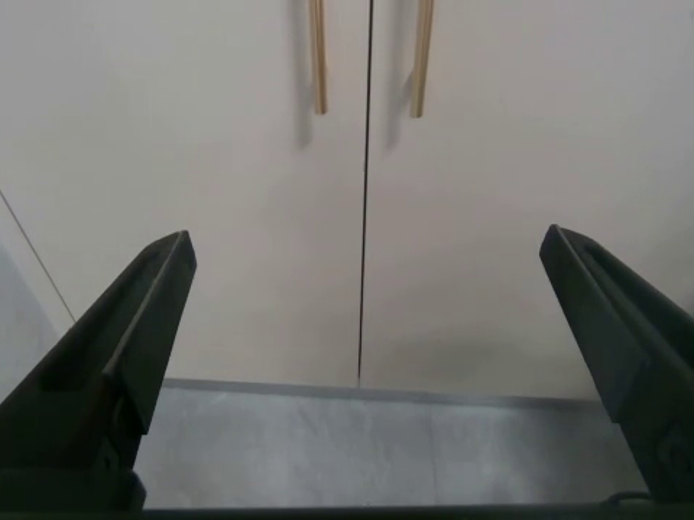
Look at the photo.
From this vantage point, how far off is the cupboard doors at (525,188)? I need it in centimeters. About 45.9 centimeters from the camera.
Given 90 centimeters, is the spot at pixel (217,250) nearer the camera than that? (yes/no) Yes
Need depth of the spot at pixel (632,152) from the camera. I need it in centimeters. About 43.1 centimeters from the camera.
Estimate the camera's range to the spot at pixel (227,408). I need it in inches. Around 31.8 inches.
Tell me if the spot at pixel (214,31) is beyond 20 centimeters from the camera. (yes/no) Yes
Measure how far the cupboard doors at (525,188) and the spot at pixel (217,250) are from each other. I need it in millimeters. 328 millimeters or so.
